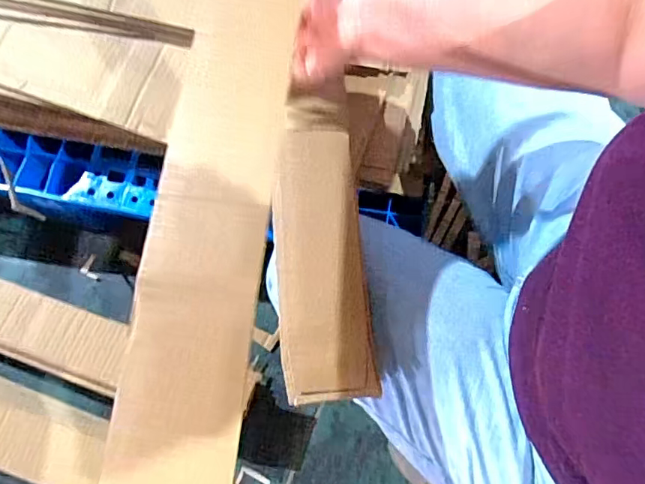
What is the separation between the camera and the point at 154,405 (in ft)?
0.933

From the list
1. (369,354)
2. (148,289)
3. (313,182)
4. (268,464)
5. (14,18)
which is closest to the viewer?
(148,289)

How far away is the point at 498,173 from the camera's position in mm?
553

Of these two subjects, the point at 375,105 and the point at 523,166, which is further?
the point at 375,105

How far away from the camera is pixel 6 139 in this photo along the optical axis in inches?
26.81

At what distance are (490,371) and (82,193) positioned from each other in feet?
1.842

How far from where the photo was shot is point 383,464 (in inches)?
29.00

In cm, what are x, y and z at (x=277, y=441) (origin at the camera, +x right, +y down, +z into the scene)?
(-6.7, 30.0, 73.2)

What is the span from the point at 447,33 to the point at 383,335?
272 mm

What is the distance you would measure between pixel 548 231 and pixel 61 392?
719 mm

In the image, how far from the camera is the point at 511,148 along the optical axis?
547mm

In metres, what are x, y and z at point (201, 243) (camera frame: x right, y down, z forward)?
(-0.078, 0.001, 0.313)

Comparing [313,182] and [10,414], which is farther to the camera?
[10,414]

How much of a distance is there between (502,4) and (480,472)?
0.398 meters

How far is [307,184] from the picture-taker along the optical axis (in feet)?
1.647

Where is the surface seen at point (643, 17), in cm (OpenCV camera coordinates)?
(23.4, -16.4, 35.7)

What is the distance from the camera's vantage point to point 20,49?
0.591 metres

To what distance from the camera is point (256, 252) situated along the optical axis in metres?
0.314

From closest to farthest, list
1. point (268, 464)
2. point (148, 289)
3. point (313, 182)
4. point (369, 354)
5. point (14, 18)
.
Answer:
point (148, 289)
point (369, 354)
point (313, 182)
point (14, 18)
point (268, 464)

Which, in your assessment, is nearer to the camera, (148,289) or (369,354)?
(148,289)

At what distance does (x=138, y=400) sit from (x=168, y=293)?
6.4 cm

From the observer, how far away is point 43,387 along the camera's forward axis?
74.0 centimetres
